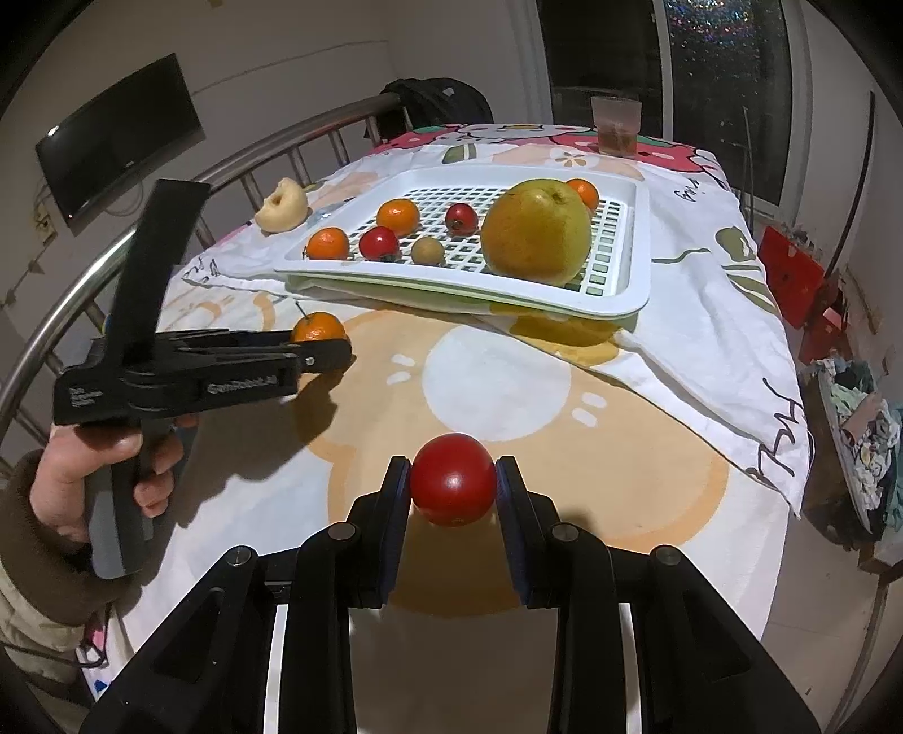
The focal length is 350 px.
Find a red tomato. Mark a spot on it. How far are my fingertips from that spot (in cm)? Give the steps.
Where the fingertips would meet: pixel (451, 472), depth ≈ 12.9 cm
Red tomato: pixel (453, 479), depth ≈ 10.6 cm
Ahead = object depth − fingertip depth = 10.6 − 12.9 = -2.3 cm
Right of the fingertips ≈ 0.1 cm
Down from the fingertips ≈ -0.4 cm
Distance = √(ahead² + right² + down²) = √((-2.3)² + 0.1² + (-0.4)²) = 2.3 cm
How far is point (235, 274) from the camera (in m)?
0.356
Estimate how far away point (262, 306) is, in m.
0.307
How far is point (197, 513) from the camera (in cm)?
16.5
